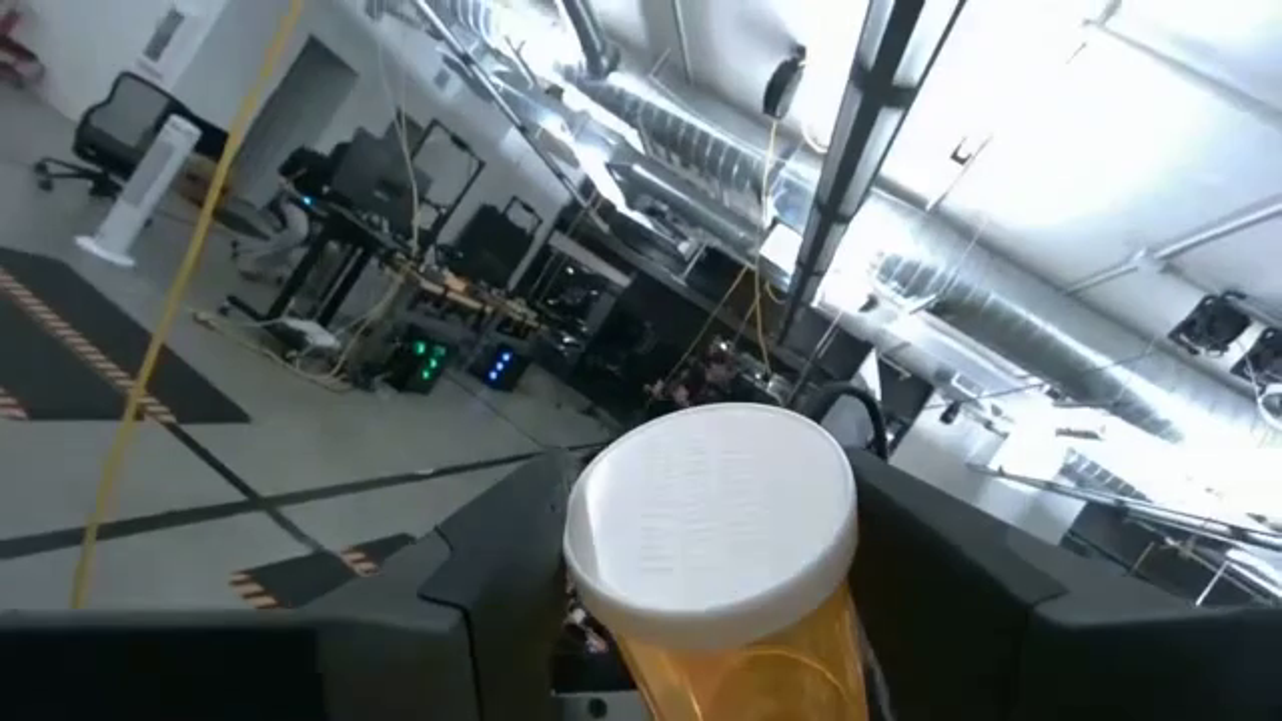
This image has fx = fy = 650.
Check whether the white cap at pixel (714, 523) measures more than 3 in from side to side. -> no
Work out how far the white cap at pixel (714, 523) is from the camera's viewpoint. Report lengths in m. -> The camera is separated from the white cap at pixel (714, 523) by 0.087 m.
